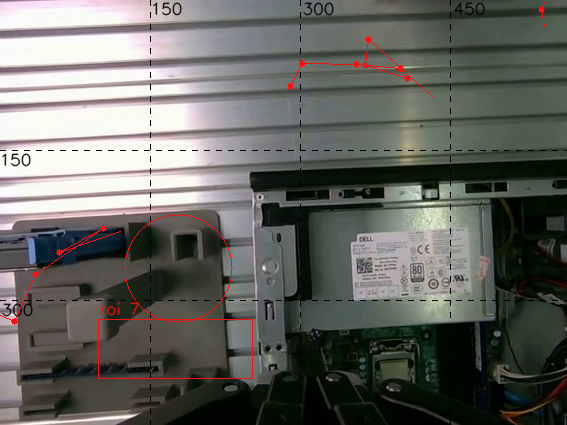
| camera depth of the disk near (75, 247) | 25.4 centimeters |
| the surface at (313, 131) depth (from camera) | 38.1 centimeters |
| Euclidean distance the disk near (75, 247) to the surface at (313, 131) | 25.2 centimeters |
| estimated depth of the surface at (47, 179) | 37.5 centimeters |
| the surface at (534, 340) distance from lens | 37.6 centimeters |
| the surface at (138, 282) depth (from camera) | 31.2 centimeters |
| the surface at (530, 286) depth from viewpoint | 32.9 centimeters |
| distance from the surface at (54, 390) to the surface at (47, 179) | 22.3 centimeters |
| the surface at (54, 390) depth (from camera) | 36.3 centimeters |
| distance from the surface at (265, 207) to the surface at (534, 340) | 35.6 centimeters |
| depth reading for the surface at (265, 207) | 21.2 centimeters |
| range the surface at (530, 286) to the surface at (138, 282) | 36.4 centimeters |
